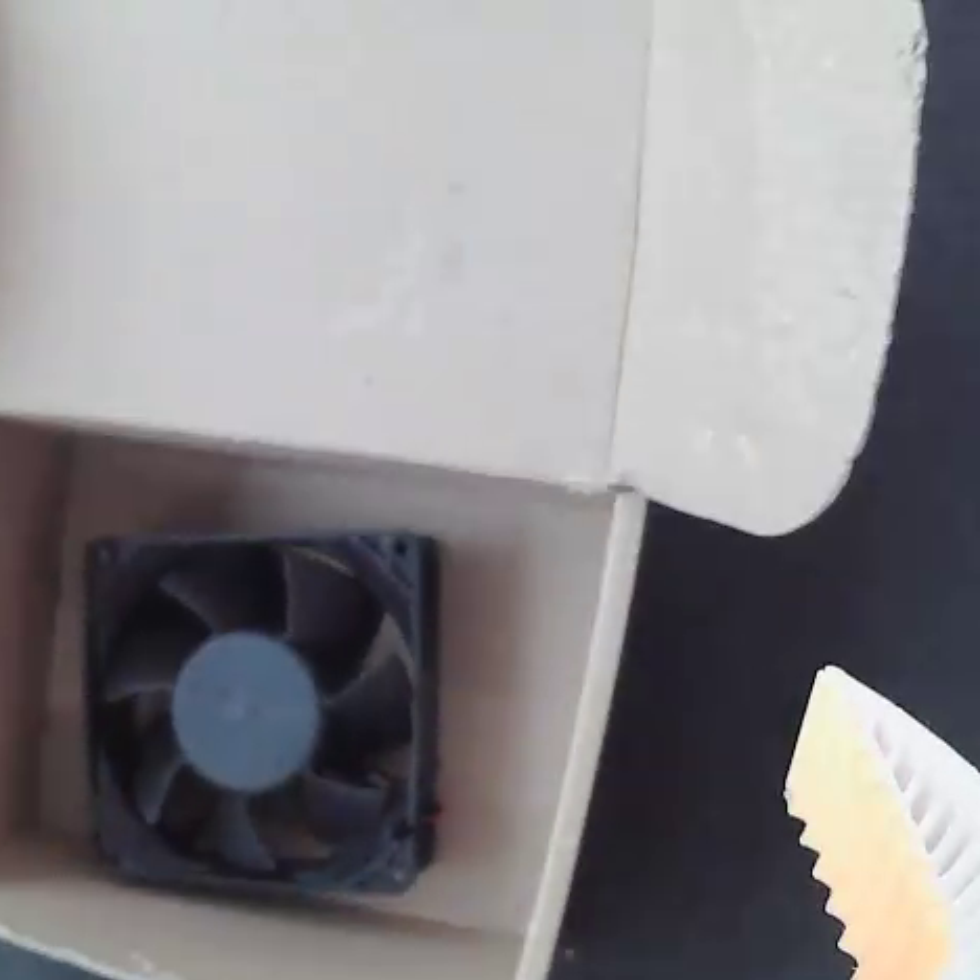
Input: Before the grasp: does the fan fit within a 0.18 m grip aperture? Return a boolean.
Output: true
Input: How much distance separates the camera from the fan? Reply in plain English.
Output: It's 0.303 m away.
